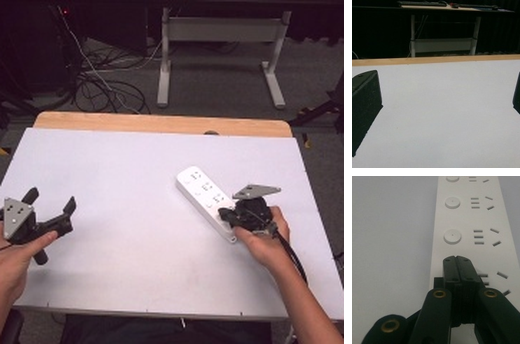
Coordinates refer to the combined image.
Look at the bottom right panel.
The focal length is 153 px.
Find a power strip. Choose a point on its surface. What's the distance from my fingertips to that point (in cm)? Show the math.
Where the fingertips would meet: pixel (450, 268), depth ≈ 11.2 cm
Power strip: pixel (472, 218), depth ≈ 14.3 cm
Ahead = object depth - fingertip depth = 14.3 - 11.2 = 3.1 cm
Right of the fingertips ≈ 2.3 cm
Down from the fingertips ≈ -4.6 cm
Straight-line distance = √(ahead² + right² + down²) = √(3.1² + 2.3² + (-4.6)²) = 6.0 cm
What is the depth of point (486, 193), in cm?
15.8
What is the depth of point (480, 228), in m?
0.136
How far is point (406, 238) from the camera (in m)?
0.172
